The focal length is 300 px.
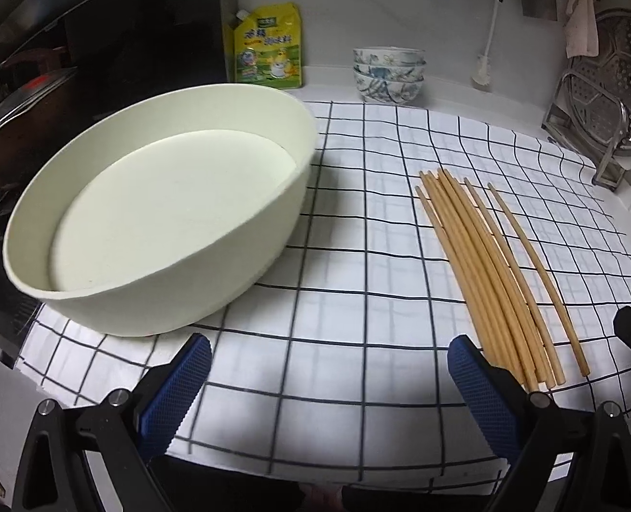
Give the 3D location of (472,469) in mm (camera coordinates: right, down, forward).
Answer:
(90, 126, 121)

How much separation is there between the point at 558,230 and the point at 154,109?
50.3cm

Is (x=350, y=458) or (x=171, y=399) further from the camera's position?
(x=350, y=458)

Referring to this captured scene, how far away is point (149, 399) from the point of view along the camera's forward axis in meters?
0.067

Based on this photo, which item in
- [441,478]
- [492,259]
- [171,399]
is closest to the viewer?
[171,399]

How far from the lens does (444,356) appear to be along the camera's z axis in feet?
0.569

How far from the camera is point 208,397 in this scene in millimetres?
154

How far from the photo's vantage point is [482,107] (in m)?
0.485

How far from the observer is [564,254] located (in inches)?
9.13

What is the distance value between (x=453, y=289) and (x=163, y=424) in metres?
0.207

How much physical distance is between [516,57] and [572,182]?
0.292 meters

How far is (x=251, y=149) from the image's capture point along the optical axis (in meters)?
0.290

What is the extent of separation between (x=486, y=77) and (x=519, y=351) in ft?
1.744

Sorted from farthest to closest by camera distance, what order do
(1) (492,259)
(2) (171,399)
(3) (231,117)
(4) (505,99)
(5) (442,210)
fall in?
(4) (505,99) > (3) (231,117) > (5) (442,210) > (1) (492,259) > (2) (171,399)

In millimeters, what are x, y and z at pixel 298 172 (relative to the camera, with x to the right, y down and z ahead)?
(-10, -47, 164)

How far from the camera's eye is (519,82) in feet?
1.403

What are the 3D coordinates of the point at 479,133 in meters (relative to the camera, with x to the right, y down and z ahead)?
(0.239, -0.181, 0.358)

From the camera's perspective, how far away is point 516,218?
0.266 meters

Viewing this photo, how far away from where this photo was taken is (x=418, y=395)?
0.156 m

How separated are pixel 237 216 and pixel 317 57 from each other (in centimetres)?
43.5

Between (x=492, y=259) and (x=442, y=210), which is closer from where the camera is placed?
(x=492, y=259)

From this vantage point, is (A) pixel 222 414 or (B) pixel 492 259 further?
(B) pixel 492 259

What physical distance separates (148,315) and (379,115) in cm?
37.7
